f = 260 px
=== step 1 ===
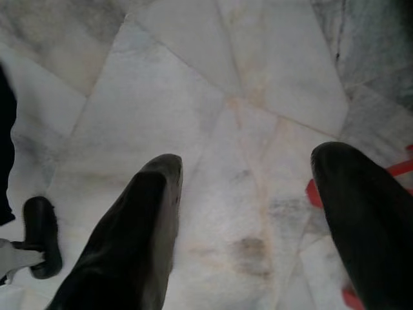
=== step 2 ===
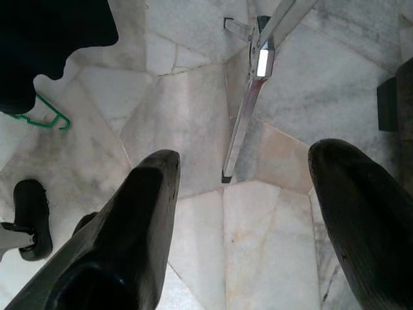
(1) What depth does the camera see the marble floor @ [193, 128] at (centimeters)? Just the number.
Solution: 66
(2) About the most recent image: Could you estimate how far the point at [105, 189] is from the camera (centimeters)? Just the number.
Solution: 64
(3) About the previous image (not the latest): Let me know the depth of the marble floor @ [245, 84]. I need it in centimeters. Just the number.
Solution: 67
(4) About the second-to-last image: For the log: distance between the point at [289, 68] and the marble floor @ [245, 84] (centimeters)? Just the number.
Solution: 12
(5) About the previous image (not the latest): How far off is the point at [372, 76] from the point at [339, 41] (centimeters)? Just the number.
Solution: 13
